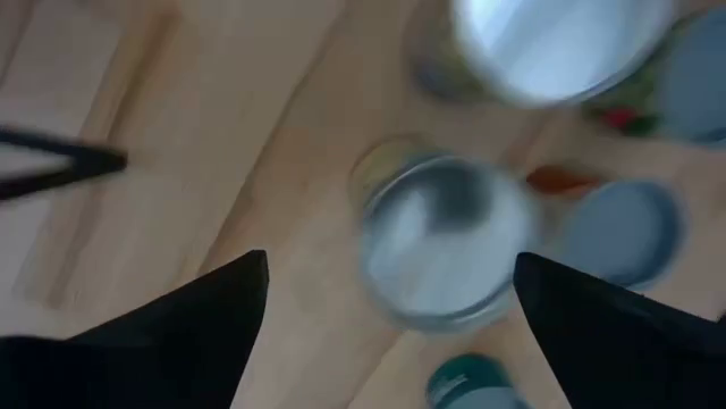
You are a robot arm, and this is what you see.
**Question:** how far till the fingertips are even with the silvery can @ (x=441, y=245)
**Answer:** 3.0cm

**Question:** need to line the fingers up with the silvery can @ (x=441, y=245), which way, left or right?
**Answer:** Right

